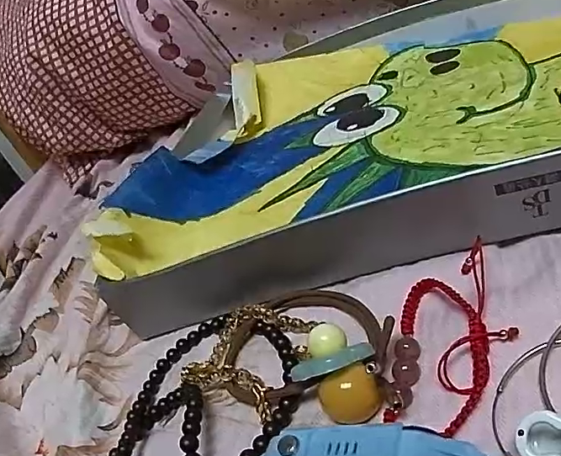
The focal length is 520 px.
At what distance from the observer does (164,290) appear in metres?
0.21

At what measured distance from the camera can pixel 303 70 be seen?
1.246 ft

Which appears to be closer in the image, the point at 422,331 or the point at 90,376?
the point at 422,331

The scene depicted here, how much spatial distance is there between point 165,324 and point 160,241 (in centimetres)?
5.8

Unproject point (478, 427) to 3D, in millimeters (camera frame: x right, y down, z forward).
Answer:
(50, 48, 116)

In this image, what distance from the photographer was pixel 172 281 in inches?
7.95

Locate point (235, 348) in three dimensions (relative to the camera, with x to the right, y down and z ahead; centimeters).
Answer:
(-1.7, 4.4, 18.7)

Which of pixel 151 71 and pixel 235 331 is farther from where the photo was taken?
pixel 151 71

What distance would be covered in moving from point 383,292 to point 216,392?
0.223ft

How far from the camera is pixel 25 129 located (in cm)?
50.9

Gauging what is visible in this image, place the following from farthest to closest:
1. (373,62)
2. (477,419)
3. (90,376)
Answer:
(373,62)
(90,376)
(477,419)

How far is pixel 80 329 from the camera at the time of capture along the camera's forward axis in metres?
0.26

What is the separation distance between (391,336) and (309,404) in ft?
0.11

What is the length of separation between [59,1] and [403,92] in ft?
1.10

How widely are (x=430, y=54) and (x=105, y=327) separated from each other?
0.27 meters

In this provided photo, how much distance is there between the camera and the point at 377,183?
0.772 feet

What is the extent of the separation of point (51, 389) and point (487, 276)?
0.21 m

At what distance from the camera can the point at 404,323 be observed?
0.16 meters

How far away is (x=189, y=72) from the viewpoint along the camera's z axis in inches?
16.49

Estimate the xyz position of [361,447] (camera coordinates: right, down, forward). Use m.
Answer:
(0.015, 0.041, 0.091)

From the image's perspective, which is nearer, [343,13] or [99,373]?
[99,373]

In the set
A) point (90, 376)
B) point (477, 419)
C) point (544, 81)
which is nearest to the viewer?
point (477, 419)

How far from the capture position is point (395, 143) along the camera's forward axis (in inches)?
10.18
